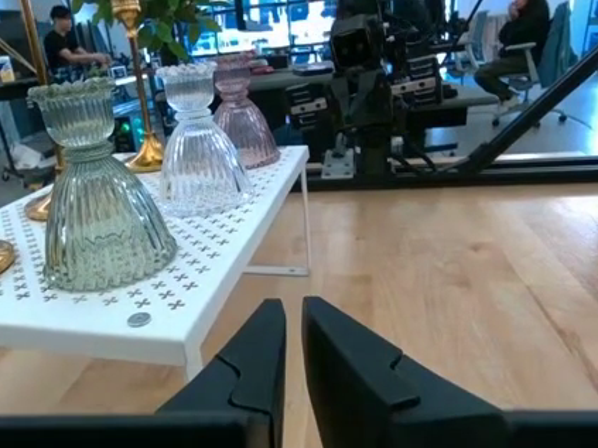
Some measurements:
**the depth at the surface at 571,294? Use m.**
approximately 0.436 m

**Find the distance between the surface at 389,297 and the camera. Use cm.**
approximately 44.6 cm

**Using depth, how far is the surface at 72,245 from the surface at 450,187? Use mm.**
approximately 630 mm

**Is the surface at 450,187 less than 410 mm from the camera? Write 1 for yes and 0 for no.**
0

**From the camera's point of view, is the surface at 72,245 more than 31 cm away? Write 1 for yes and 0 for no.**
0

